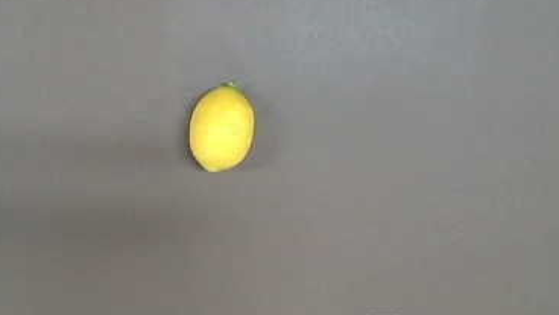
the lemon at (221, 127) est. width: 6.2cm
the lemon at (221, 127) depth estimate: 57.4cm
